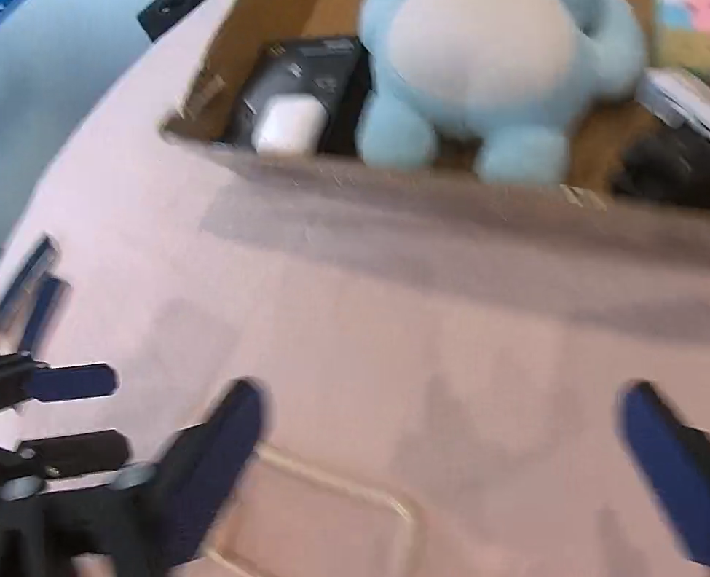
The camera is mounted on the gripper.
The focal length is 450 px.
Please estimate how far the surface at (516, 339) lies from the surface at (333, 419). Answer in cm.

11 cm or so.

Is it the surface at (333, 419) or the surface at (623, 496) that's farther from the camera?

The surface at (333, 419) is deeper.

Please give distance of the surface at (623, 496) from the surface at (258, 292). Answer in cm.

26 cm

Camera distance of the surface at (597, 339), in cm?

Somewhere near 21 cm.

